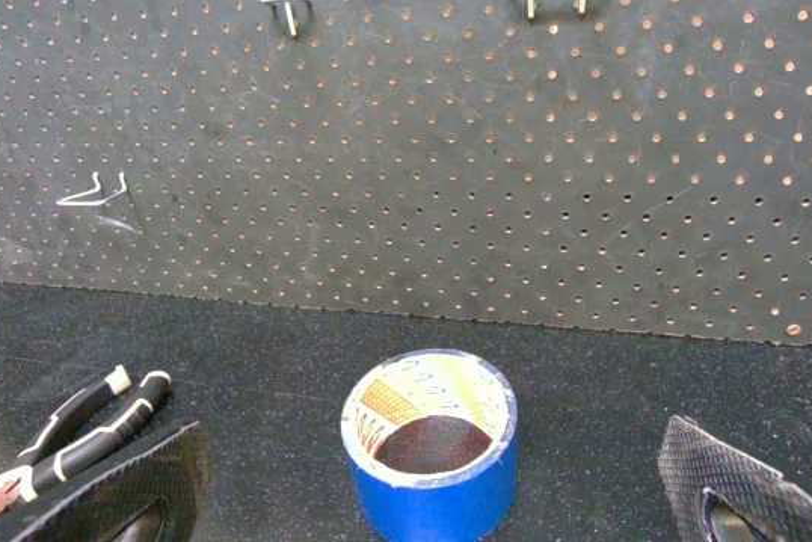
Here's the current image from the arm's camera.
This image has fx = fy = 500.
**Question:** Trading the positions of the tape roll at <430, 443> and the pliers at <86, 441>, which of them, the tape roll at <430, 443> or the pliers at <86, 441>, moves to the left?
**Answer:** the tape roll

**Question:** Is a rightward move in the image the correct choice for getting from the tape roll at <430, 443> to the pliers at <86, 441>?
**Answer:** no

